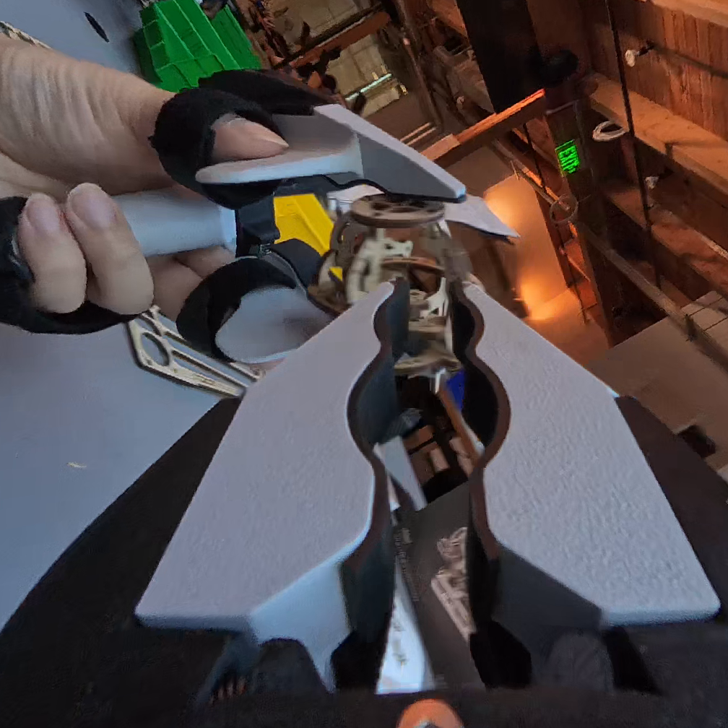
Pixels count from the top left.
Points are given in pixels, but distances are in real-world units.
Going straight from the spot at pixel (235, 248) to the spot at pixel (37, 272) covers 2.7 inches.
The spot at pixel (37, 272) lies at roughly 7.8 inches from the camera.
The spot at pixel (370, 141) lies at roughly 7.1 inches from the camera.
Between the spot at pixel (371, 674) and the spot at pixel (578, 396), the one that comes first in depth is the spot at pixel (578, 396).
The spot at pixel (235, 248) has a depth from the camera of 9.4 inches.
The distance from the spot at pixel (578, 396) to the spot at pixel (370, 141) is 4.7 inches.
